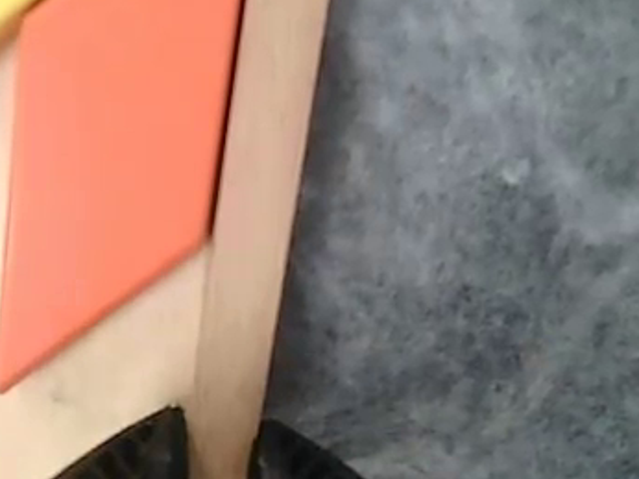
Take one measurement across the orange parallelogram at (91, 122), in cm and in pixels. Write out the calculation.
True size ≈ 2.7 cm
Opposite edges: (16, 112), (223, 141)
Size in the image = √((223 − 16)² + (141 − 112)²) = 209 px
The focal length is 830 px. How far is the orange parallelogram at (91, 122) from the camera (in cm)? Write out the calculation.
Distance = focal length × true size / size in the image = 830 × 2.7 / 209 = 10.7 cm
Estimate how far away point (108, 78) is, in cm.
10.5
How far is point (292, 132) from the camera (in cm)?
10.7
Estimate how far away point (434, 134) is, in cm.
11.4
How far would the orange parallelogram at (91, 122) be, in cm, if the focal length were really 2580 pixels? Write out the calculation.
Distance = focal length × true size / size in the image = 2580 × 2.7 / 209 = 33.3 cm
